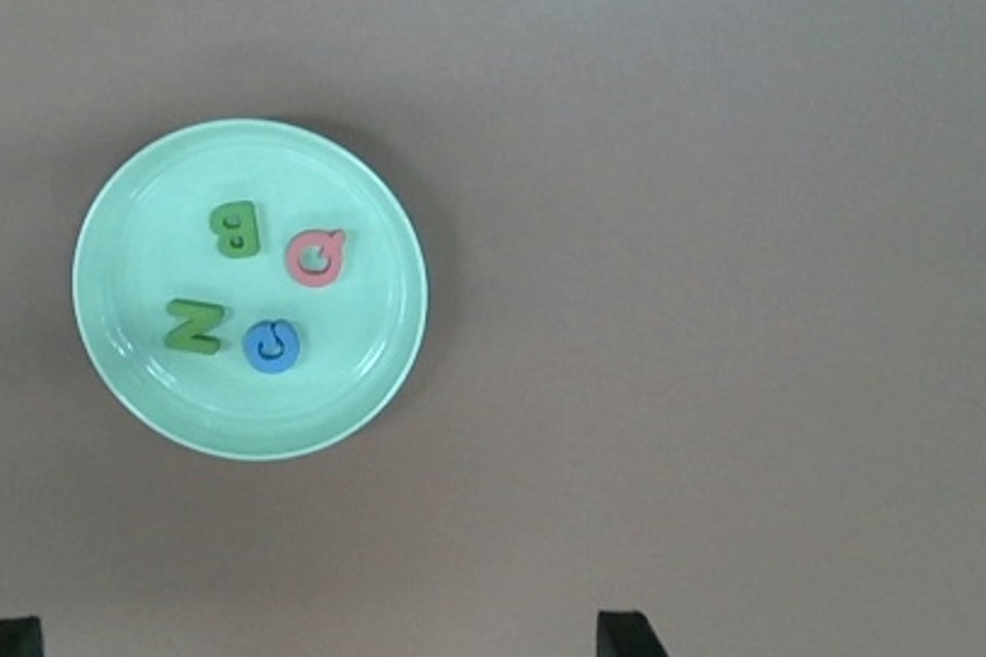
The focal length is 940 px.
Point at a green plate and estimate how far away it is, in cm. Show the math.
Position in the image: (250, 269)
Opposite edges: (73, 291), (426, 291)
Apparent size = 426 - 73 = 353 px
Physical size ≈ 19.7 cm
Distance = focal length · physical size / apparent size = 940 · 19.7 / 353 = 52.5 cm
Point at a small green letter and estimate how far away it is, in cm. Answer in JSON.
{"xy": [235, 221], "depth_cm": 53.2}
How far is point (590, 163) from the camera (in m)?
0.520
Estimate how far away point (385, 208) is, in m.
0.514
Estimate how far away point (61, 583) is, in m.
0.606
